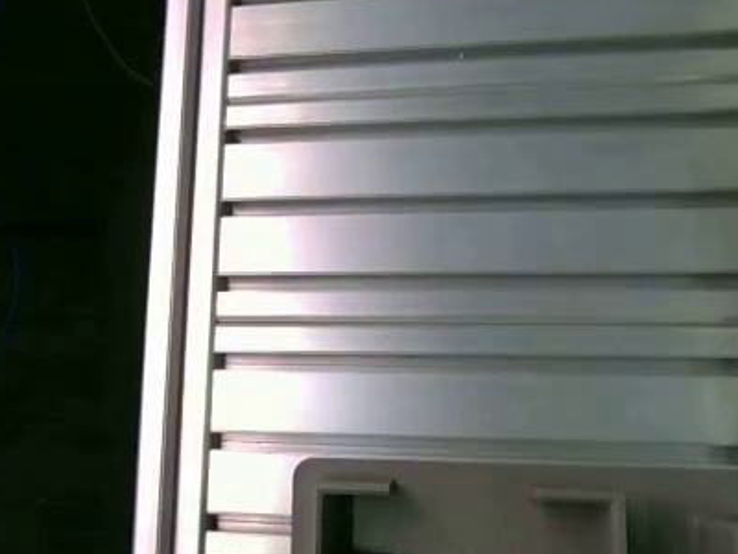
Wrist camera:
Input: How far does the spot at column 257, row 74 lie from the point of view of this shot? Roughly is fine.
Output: 37 cm.
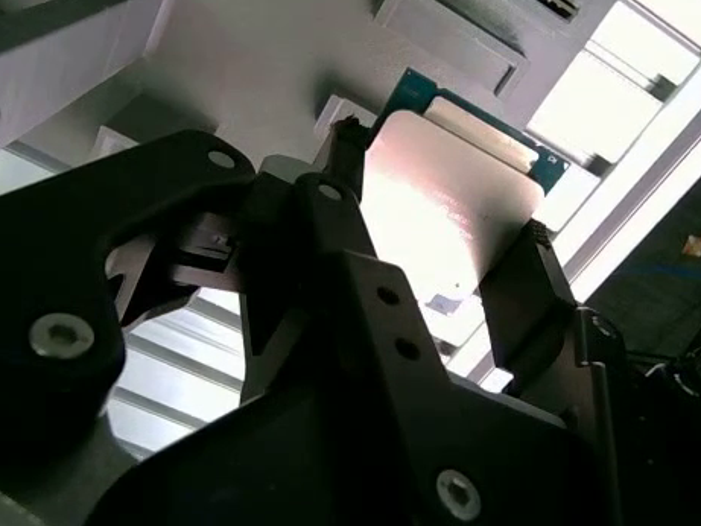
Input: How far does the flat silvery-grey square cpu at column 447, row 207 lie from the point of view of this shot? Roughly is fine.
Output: 15 cm.
